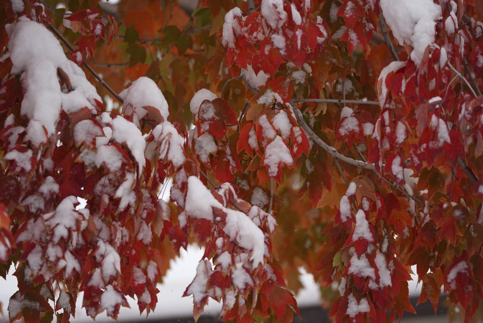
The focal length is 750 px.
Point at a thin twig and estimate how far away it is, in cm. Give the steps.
Pixel: (336, 100)
Endpoints: (293, 99), (378, 102)
Span in the image = sqrt((378 - 293)**2 + (102 - 99)**2) = 85 px
Real span ~ 16.5 cm
Depth = focal length * real span / span in the image = 750 * 16.5 / 85 = 145.6 cm
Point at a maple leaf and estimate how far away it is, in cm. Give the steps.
Pixel: (215, 118)
Endpoints: (198, 136), (228, 104)
Span in the image = sqrt((228 - 198)**2 + (136 - 104)**2) = 44 px
Real span ~ 8.3 cm
Depth = focal length * real span / span in the image = 750 * 8.3 / 44 = 141.5 cm
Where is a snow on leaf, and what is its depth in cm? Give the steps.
Pixel: (277, 157)
Endpoints: (277, 180), (279, 136)
Span in the image = sqrt((279 - 277)**2 + (180 - 136)**2) = 44 px
Real span ~ 7.5 cm
Depth = focal length * real span / span in the image = 750 * 7.5 / 44 = 127.8 cm
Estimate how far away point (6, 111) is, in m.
1.138
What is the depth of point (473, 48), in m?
1.391
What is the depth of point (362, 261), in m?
1.397
